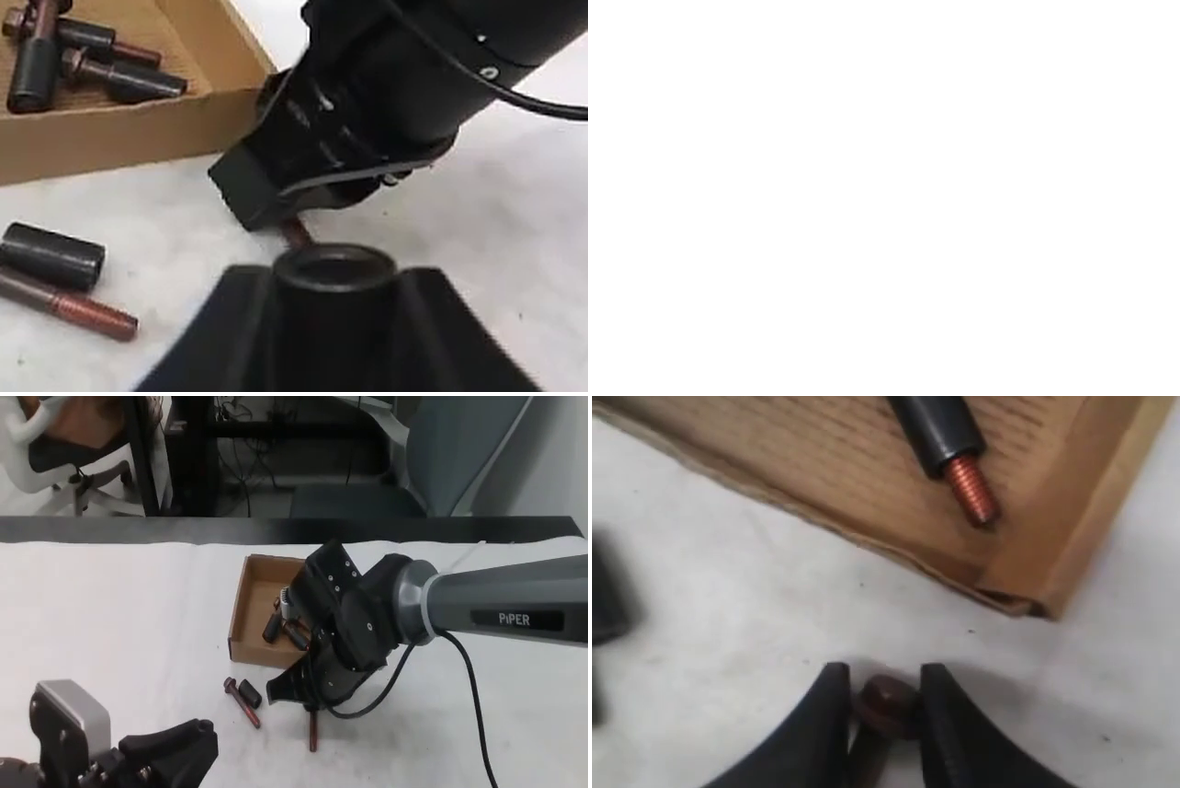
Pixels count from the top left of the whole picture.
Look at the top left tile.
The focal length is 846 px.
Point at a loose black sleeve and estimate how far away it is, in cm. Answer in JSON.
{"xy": [50, 251], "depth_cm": 30.1}
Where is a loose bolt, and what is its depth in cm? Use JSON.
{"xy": [28, 288], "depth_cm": 29.2}
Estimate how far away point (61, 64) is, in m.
0.39
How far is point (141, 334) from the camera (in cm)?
30.1
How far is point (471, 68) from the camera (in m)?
0.27
